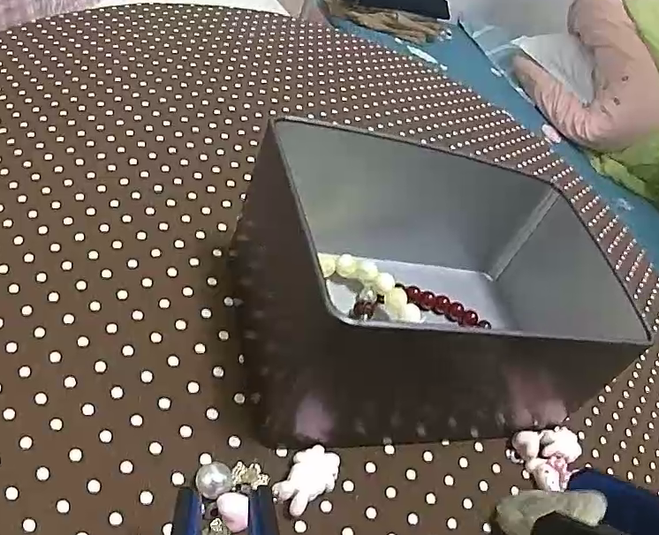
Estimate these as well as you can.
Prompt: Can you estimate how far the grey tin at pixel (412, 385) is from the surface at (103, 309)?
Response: around 12 cm

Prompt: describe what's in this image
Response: An open metal box with beaded strings inside sits on a dotted cloth, with small trinkets lying in front of it and part of a person at the top right.

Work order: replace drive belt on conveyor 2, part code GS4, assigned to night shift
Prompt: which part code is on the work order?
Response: The part code is GS4.

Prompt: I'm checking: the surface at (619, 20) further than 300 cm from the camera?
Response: nope

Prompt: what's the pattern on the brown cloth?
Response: It has small white polka dots all over it.

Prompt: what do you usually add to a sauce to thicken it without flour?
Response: Cornstarch mixed with cold water

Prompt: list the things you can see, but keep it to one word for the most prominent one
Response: Box

